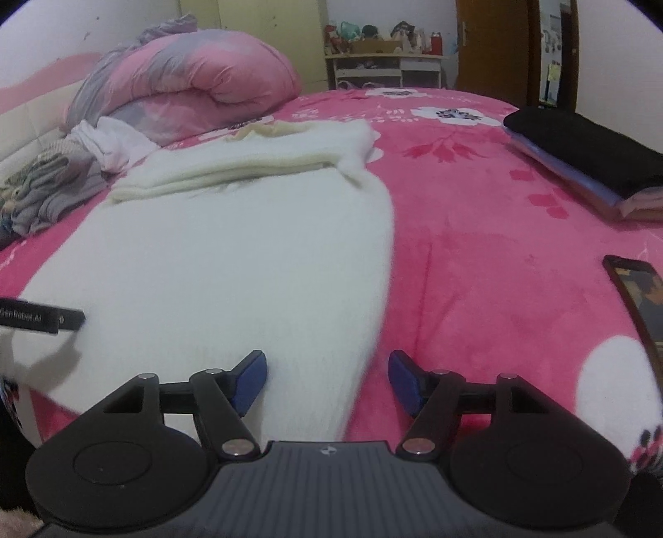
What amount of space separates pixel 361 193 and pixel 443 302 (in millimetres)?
148

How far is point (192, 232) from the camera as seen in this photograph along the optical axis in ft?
0.924

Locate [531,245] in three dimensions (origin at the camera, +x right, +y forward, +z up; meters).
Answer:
(0.173, 0.223, 0.034)

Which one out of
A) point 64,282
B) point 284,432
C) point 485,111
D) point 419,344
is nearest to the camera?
point 284,432

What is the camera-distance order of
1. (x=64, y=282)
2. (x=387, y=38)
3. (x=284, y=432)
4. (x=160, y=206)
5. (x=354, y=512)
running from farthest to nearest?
(x=387, y=38) → (x=160, y=206) → (x=64, y=282) → (x=284, y=432) → (x=354, y=512)

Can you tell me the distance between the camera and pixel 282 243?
23.9 centimetres

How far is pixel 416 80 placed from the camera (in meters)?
1.727

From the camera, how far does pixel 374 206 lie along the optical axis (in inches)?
10.14

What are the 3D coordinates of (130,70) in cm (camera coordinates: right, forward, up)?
(-57.3, 58.8, 61.6)

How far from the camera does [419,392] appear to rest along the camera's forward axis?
0.311 feet

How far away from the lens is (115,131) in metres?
0.646

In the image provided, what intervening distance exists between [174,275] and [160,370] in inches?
3.72

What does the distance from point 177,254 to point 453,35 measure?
2305 mm

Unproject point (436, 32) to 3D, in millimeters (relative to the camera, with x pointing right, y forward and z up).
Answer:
(725, 1485, 1718)

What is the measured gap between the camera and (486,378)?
0.455 feet

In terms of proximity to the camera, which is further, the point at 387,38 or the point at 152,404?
the point at 387,38

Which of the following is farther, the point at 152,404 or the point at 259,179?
the point at 259,179

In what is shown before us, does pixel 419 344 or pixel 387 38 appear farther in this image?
pixel 387 38

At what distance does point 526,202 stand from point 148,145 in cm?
88.1

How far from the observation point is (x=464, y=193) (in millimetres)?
306

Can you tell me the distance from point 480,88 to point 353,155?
2.123 metres

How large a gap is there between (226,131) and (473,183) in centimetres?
62.3

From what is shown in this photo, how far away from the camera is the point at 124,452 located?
46 mm
